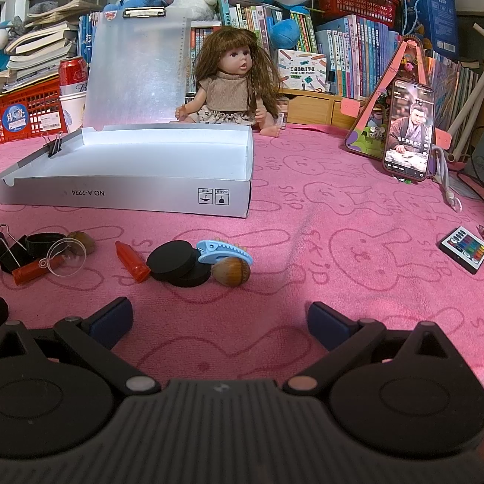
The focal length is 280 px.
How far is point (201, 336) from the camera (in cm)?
14.7
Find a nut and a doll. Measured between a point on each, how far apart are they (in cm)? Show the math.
Nut: pixel (232, 271), depth ~ 17.2 cm
Doll: pixel (231, 87), depth ~ 50.2 cm
Difference across the image ~ 32.2 cm
Depth difference = 50.2 - 17.2 = 33.0 cm
Straight-line distance = sqrt(difference across the image**2 + depth difference**2) = sqrt(32.2**2 + 33.0**2) = 46.1 cm
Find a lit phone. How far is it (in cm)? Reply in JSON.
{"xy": [407, 131], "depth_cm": 34.8}
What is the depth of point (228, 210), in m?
0.242
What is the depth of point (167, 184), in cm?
23.3
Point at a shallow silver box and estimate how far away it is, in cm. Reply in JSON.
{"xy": [121, 197], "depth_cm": 24.4}
